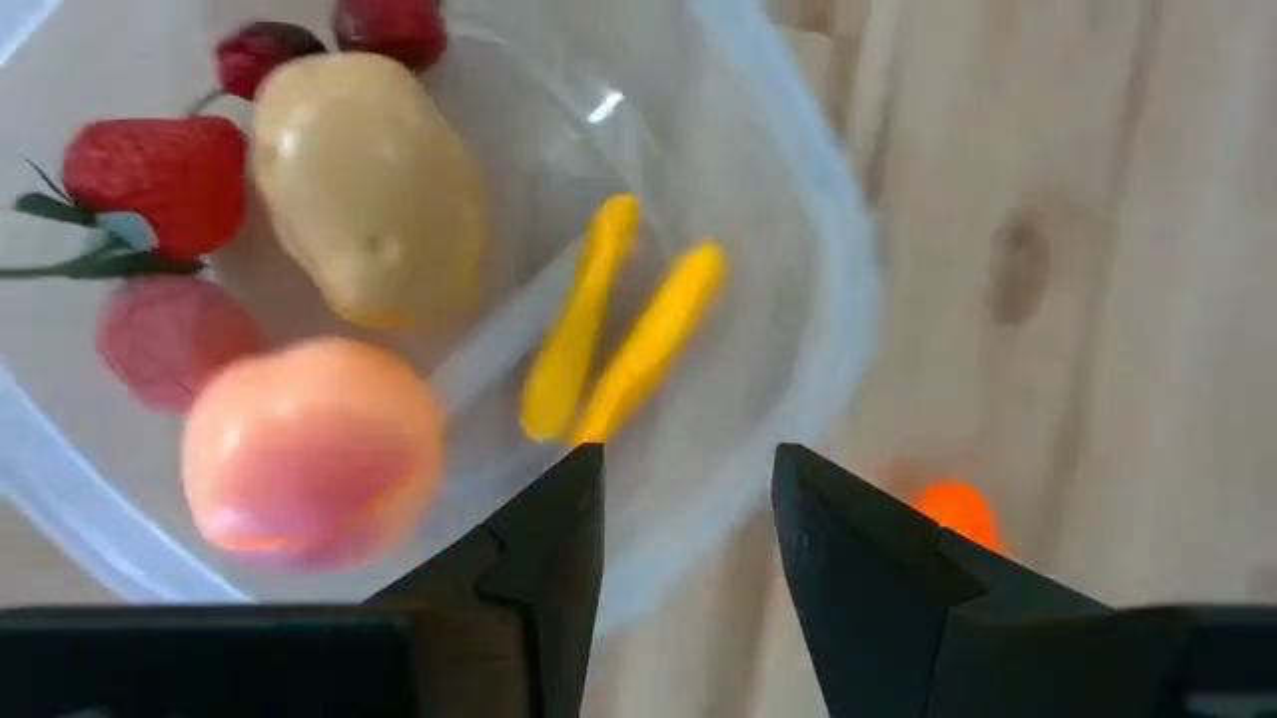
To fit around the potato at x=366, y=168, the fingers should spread 4 cm.
